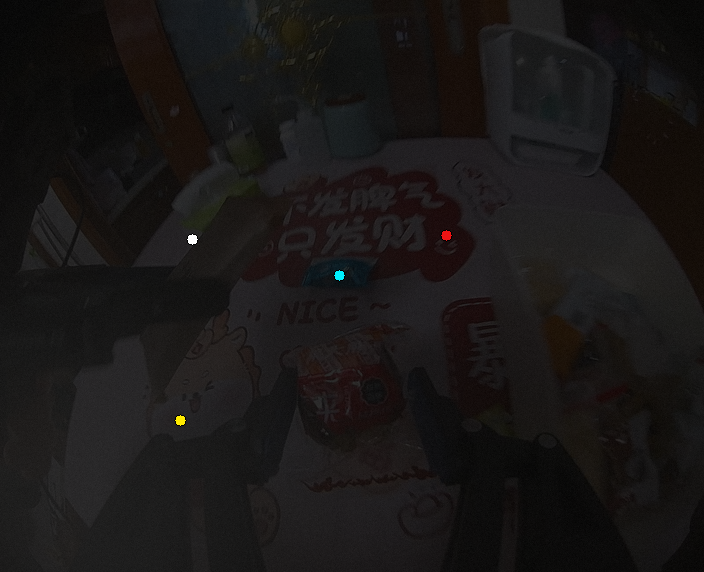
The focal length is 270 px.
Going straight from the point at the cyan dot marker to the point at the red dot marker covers 0.151 meters.
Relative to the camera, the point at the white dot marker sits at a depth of 0.408 meters.
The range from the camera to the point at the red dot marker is 0.326 meters.
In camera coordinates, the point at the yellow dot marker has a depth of 0.239 meters.
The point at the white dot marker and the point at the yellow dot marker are 0.313 meters apart.
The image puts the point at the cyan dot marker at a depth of 0.293 meters.
